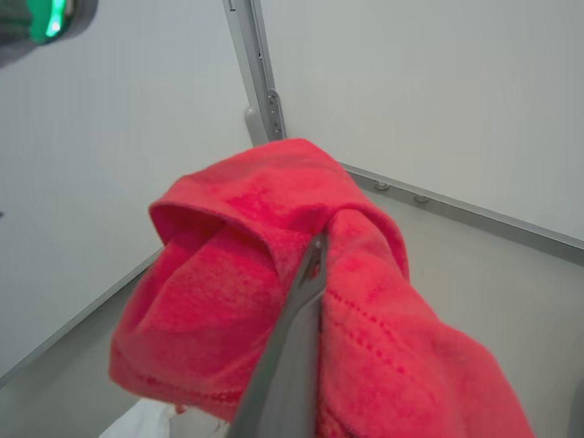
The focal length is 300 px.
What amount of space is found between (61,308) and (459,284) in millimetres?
719

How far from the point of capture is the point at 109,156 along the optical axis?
0.51 m

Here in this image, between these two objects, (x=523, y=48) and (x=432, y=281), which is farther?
(x=432, y=281)

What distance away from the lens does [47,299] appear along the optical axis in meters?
0.51

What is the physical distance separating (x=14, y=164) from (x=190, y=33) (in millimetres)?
328

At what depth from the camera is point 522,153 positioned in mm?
478

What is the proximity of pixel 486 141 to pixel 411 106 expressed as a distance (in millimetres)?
153

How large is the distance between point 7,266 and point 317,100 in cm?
63.1

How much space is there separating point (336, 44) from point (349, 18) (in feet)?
0.18

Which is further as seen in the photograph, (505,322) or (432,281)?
(432,281)

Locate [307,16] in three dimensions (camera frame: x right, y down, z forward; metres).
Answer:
(0.031, -0.402, 0.585)

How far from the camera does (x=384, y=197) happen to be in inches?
30.39

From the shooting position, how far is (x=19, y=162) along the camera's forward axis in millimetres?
419

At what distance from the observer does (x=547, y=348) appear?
0.45 meters

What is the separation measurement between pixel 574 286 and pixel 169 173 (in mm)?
811

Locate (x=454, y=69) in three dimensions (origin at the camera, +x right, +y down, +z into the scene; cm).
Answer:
(27.3, -25.2, 47.2)

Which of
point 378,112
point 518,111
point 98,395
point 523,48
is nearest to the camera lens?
point 523,48

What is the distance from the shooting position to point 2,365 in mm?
484

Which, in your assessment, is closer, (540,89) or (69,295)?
(540,89)

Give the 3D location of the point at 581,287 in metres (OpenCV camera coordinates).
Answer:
(0.557, 0.133, 0.508)

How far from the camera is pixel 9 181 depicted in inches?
16.47

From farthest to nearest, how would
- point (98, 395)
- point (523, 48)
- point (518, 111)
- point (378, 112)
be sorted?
point (378, 112) → point (98, 395) → point (518, 111) → point (523, 48)

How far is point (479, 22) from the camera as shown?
16.23 inches
